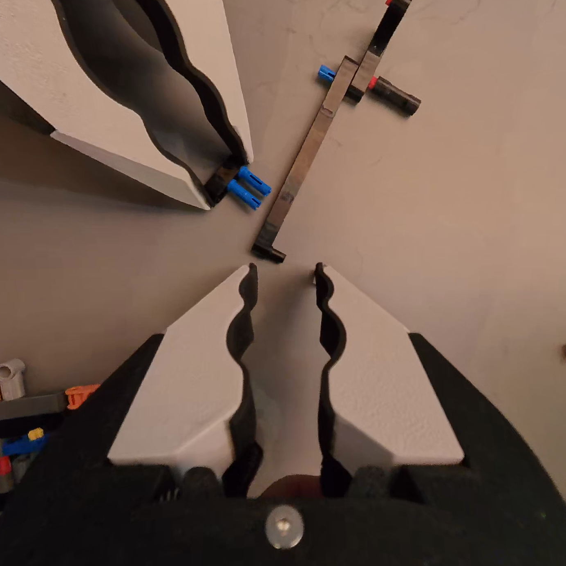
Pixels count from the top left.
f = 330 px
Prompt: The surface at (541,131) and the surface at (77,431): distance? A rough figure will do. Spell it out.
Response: Twenty-four centimetres

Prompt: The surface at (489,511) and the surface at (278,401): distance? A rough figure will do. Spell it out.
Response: Twelve centimetres

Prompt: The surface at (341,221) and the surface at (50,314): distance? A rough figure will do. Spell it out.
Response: Fourteen centimetres

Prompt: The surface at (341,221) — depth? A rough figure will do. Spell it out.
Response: Seventeen centimetres

